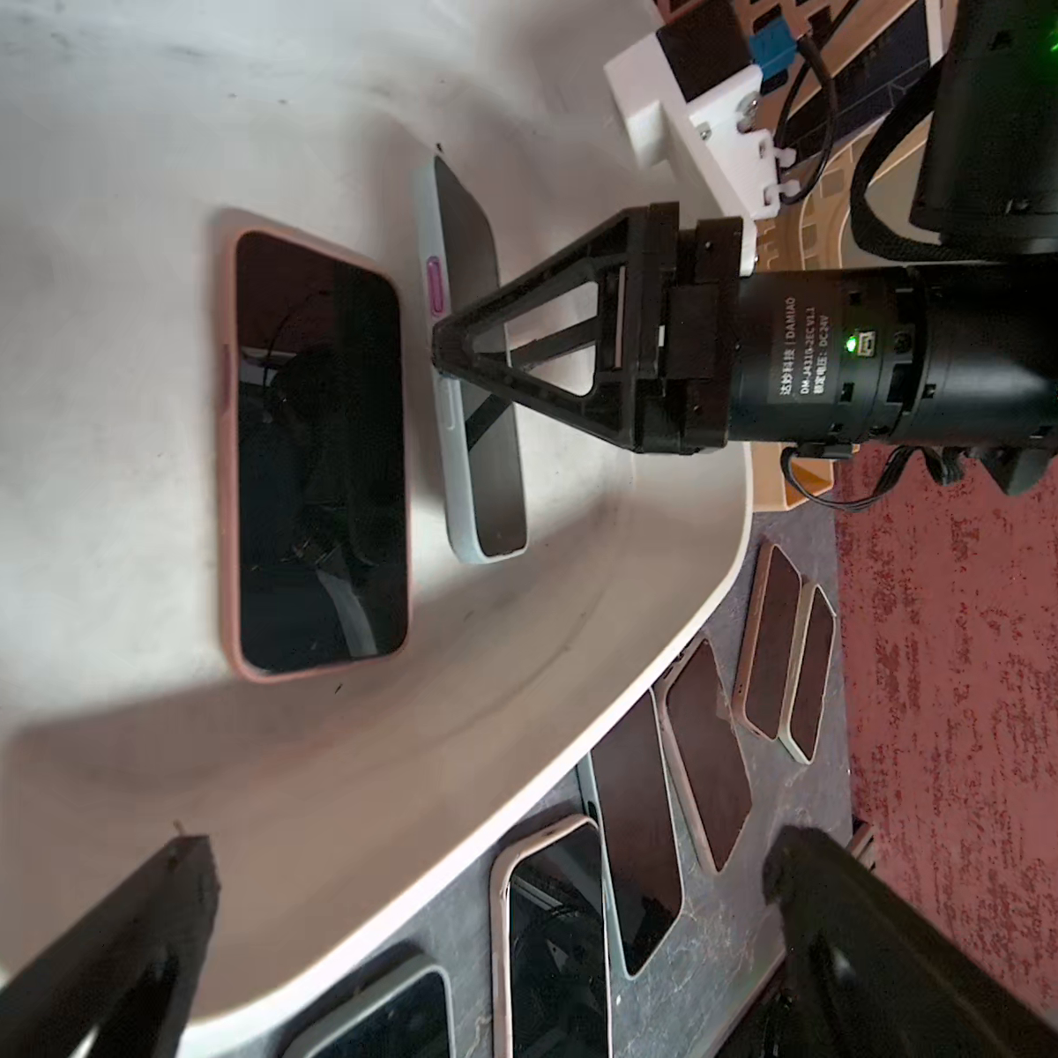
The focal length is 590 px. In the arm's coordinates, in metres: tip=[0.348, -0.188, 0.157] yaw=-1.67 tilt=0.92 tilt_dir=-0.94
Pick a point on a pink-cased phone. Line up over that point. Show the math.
Pink-cased phone: at (234, 222)
Where the gripper would land: (197, 719)
Gap right in the image ≈ 0.005 m
Gap up in the image ≈ 0.161 m
Image right, in the arm's axes = (cos(yaw), sin(yaw)) = (cos(-1.67), sin(-1.67)) = (-0.099, -0.995)
Image up, in the arm's axes = (-sin(yaw), cos(yaw)) = (0.995, -0.099)
Move = gap right × image right + gap up × image up = 0.005 × (-0.099, -0.995) + 0.161 × (0.995, -0.099) = (0.160, -0.021) m
New position = tip + move = (0.348, -0.188) + (0.160, -0.021) = (0.508, -0.209) m
Distance to move = √(0.160² + (-0.021)²) = 0.161 m
Already lined up (within 0.02 m)? 0.161 ≥ 0.02, so no
